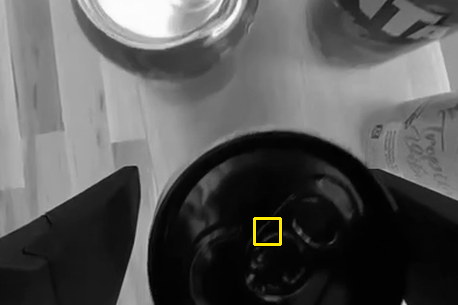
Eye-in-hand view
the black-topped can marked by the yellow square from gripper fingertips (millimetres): 30
